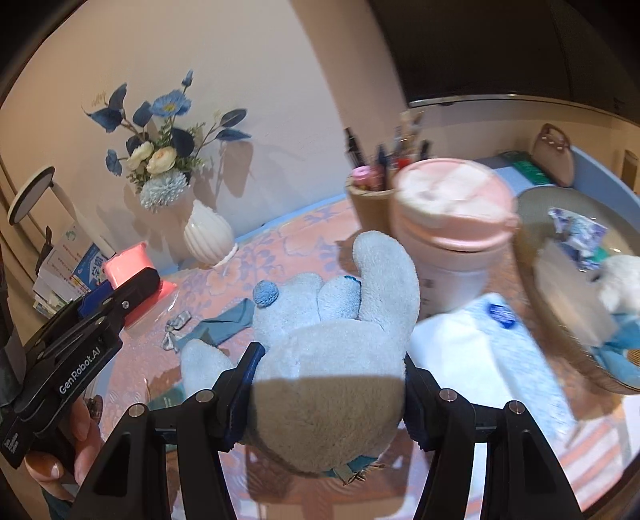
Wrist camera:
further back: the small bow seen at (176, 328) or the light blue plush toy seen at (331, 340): The small bow
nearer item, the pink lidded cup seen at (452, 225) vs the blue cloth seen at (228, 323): The pink lidded cup
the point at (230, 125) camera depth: 32.3 cm
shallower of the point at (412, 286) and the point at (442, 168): The point at (412, 286)
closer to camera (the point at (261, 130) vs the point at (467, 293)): The point at (467, 293)
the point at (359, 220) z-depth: 24.2 cm
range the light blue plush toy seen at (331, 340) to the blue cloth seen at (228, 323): 27.6 cm
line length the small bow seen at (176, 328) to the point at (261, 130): 37.2 cm
